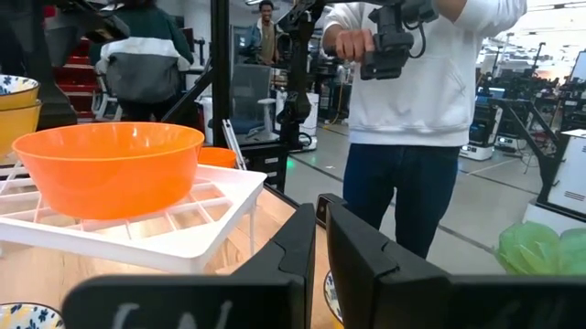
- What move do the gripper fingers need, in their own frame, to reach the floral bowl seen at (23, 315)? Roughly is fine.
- 22 cm to the left, 13 cm down, 8 cm forward
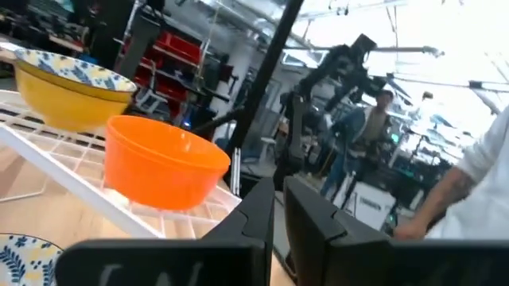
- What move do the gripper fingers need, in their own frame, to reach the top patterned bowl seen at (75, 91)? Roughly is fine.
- 20 cm to the left, 2 cm up, 17 cm forward
